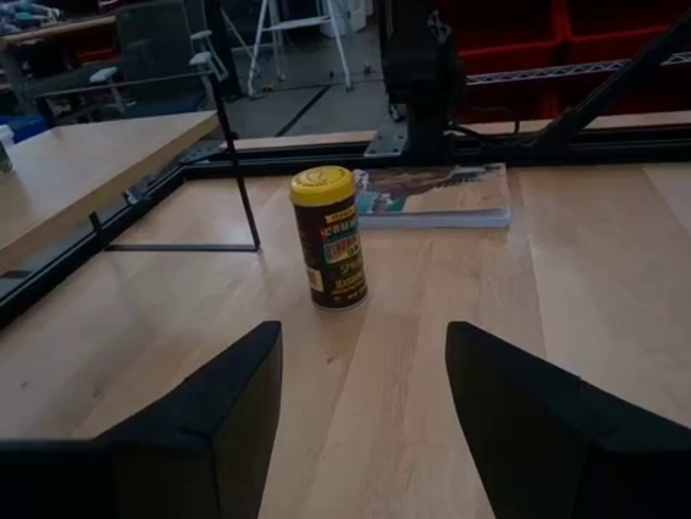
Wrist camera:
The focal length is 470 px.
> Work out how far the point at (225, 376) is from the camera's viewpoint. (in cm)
7.5
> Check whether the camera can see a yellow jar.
Yes
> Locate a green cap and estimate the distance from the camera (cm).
No green cap in view
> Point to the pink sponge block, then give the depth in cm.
Not visible
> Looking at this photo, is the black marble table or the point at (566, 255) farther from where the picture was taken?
Not in view
